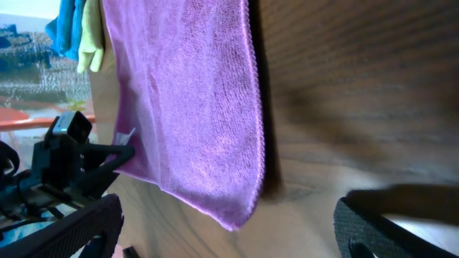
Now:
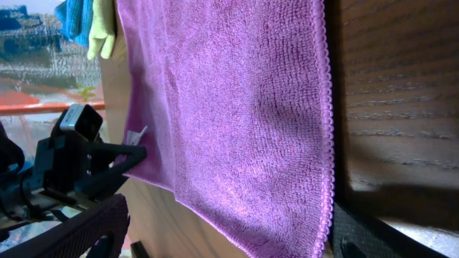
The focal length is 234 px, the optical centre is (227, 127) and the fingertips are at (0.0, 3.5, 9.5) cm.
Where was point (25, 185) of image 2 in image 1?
[22, 185]
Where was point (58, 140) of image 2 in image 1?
[53, 142]
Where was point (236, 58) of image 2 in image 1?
[199, 61]
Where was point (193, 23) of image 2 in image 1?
[168, 34]
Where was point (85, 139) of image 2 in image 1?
[77, 142]
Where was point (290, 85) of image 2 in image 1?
[233, 77]
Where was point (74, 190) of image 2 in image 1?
[69, 186]
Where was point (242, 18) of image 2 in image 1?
[202, 30]
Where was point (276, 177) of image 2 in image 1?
[231, 152]
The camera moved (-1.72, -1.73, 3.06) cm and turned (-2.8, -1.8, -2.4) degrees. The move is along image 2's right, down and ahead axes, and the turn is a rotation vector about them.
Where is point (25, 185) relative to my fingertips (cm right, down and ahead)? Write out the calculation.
In image 1: (22, 185)
Lens distortion: small
Without the rotation = (22, 185) rotated by (2.8, 1.8, 2.4) degrees = (35, 164)
Disparity in y = 164 - 185 = -21 px
Pixels from centre = 164 - 127 = 37 px
Depth = (focal length · move down - pixels from centre · move ahead) / disparity = (234 · (-1.73) - 37 · 3.06) / (-21) = (-404.82 - 113.22) / (-21) = -518.04 / (-21) = 24.7 cm
Right of the camera ≈ -21.7 cm
Down from the camera ≈ 6.2 cm
Offset = (right, down, depth) - fingertips = (-21.7, 6.2, 24.7) - (0.0, 3.5, 9.5) = (-21.7, 2.7, 15.2) cm
Between the fingers? no
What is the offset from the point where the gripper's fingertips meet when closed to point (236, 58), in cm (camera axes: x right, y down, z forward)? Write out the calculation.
In image 1: (199, 61)
Lens distortion: small
Without the rotation = (199, 61) rotated by (2.8, 1.8, 2.4) degrees = (209, 48)
Disparity in x = 209 - 236 = -27 px
Pixels from centre = 209 - 227 = -18 px
Depth = (focal length · move right - pixels from centre · move ahead) / disparity = (234 · (-1.72) - (-18) · 3.06) / (-27) = (-402.48 - (-55.08)) / (-27) = -347.4 / (-27) = 12.9 cm
Right of the camera = (x - centre x) · depth / focal length = (236 - 227) · 12.9 / 234 = 0.5 cm
Down from the camera = (y - centre y) · depth / focal length = (58 - 127) · 12.9 / 234 = -3.8 cm
Offset = (right, down, depth) - fingertips = (0.5, -3.8, 12.9) - (0.0, 3.5, 9.5) = (0.5, -7.3, 3.4) cm
Between the fingers? no
